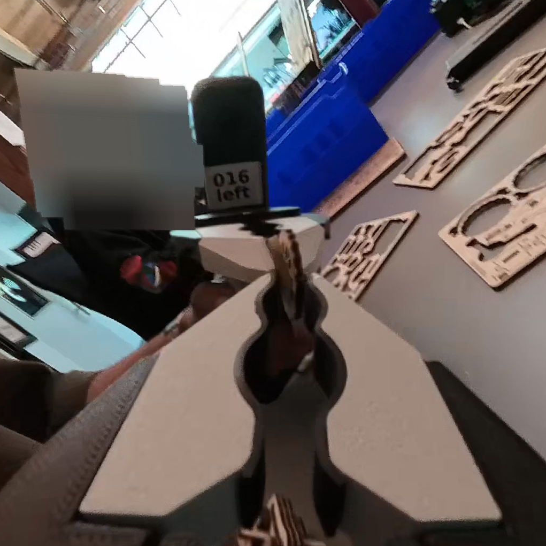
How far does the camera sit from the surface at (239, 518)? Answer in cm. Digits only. 7.0
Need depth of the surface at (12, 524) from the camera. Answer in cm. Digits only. 6.1
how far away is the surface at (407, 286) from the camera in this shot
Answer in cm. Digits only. 29.1
